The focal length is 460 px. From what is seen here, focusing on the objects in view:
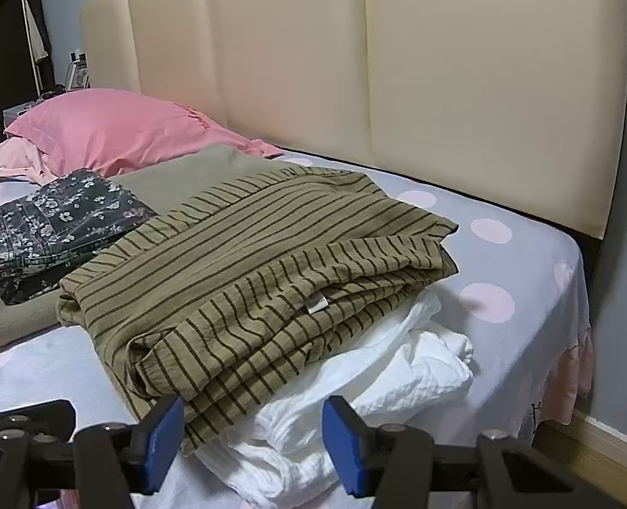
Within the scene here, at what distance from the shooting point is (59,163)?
84.4 centimetres

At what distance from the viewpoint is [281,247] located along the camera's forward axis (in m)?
0.366

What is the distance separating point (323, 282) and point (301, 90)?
27.14 inches

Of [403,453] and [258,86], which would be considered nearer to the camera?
[403,453]

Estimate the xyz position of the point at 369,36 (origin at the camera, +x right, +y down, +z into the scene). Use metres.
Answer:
(0.105, -0.385, 0.751)

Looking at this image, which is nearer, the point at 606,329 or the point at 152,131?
the point at 606,329

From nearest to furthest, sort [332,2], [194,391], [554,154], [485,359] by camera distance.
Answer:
[194,391]
[485,359]
[554,154]
[332,2]

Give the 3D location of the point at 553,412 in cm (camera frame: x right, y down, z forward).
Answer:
(40.7, 25.0, 66.5)

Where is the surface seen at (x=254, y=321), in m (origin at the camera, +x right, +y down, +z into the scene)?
(-0.040, 0.045, 0.308)

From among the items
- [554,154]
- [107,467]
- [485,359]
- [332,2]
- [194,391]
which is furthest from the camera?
[332,2]

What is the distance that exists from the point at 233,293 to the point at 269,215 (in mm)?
103

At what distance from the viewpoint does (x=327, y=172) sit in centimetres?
47.0

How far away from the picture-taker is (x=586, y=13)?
0.483 meters

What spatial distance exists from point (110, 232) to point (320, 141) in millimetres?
536

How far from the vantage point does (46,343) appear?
44.3 centimetres

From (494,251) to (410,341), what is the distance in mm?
300

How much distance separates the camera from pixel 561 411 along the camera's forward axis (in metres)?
0.662

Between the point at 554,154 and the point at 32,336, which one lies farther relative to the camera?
the point at 554,154

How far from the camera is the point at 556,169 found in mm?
620

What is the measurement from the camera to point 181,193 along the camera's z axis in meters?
0.643

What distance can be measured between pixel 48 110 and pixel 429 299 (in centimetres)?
106.3

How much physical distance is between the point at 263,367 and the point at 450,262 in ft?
0.695

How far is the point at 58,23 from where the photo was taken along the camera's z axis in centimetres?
187.7
